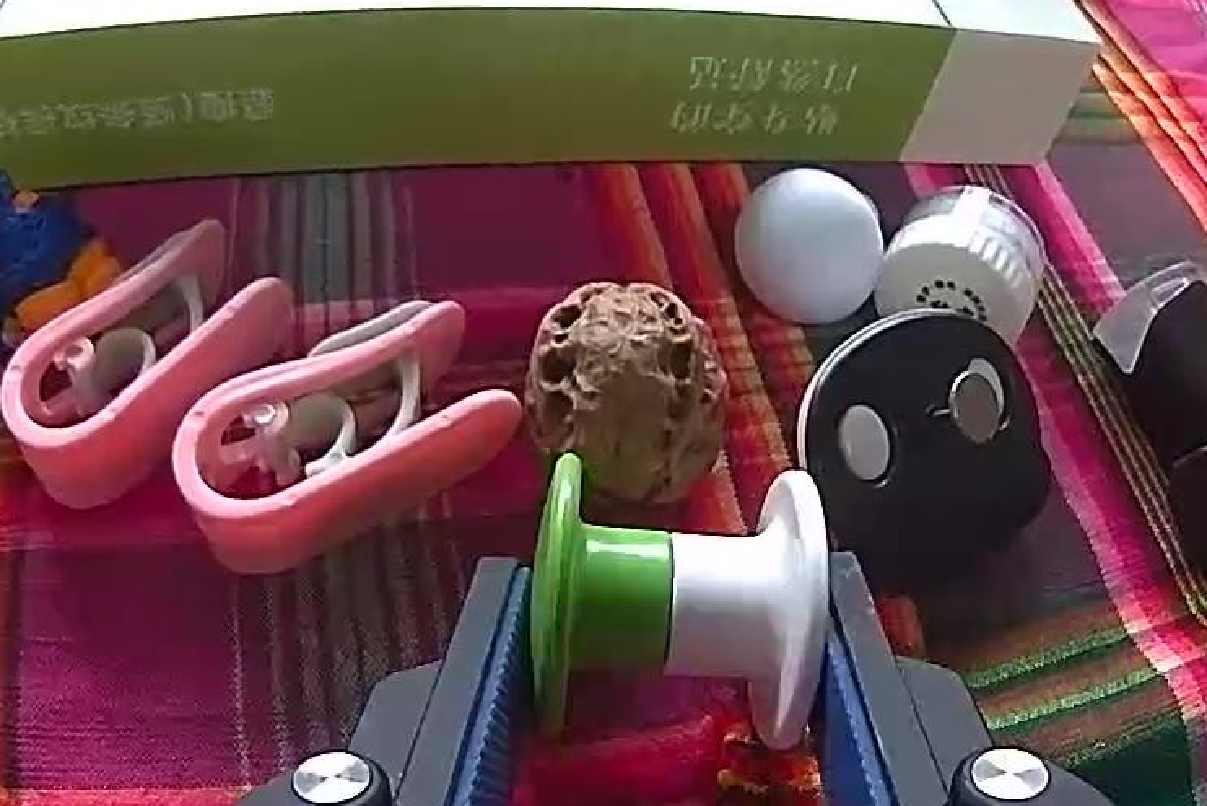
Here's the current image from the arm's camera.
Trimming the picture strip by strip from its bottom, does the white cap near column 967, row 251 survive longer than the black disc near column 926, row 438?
Yes.
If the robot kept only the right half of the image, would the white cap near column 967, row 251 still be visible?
Yes.
